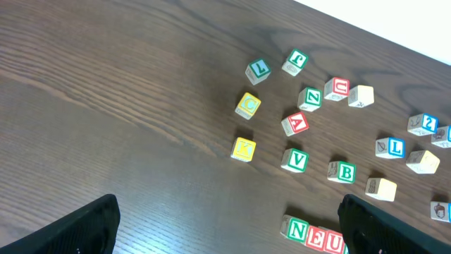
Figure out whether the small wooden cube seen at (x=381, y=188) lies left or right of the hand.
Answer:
Relative to my fingers, the small wooden cube seen at (x=381, y=188) is on my right.
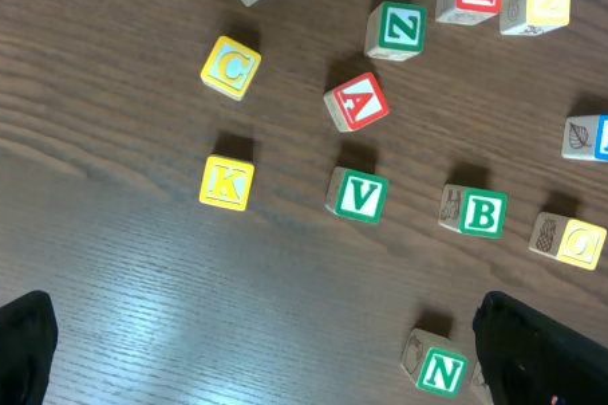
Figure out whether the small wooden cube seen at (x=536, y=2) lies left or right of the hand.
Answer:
Relative to my fingers, the small wooden cube seen at (x=536, y=2) is on my right.
